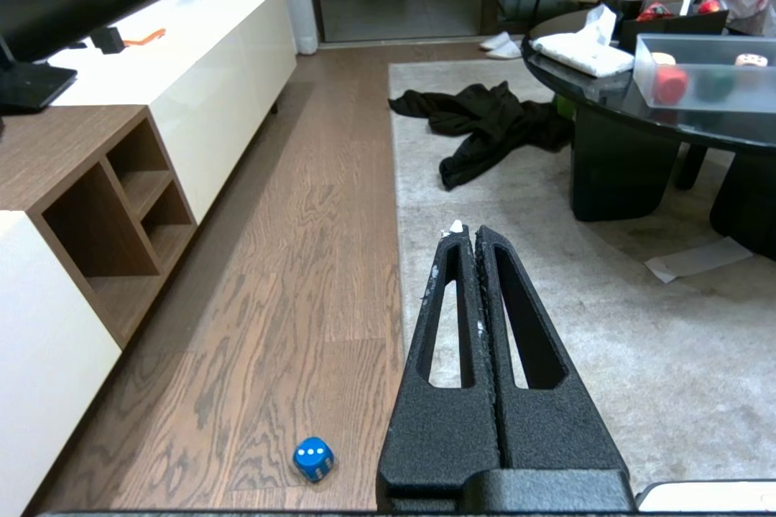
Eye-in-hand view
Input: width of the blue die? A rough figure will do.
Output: Close to 67 mm.
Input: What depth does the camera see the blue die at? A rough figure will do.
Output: About 720 mm.
